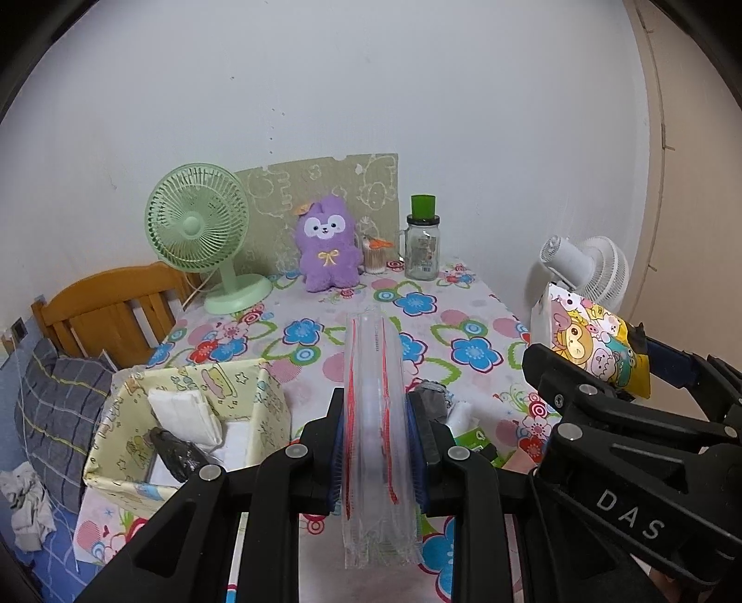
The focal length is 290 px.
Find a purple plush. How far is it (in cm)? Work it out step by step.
Position in the image: (330, 260)
Opposite edges: (298, 248), (353, 239)
Span in pixels = √((353 − 298)² + (248 − 239)²) = 56 px
Real span ≈ 12.3 cm
Depth = focal length × real span ÷ span in pixels = 290 × 12.3 ÷ 56 = 63.7 cm
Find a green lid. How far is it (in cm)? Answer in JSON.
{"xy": [423, 204], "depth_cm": 54.6}
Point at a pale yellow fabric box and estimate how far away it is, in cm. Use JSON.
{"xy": [238, 388], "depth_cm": 28.0}
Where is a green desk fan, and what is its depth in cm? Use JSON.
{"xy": [197, 216], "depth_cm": 40.3}
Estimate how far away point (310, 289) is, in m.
0.606
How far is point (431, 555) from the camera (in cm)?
18.5
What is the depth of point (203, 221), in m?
0.413
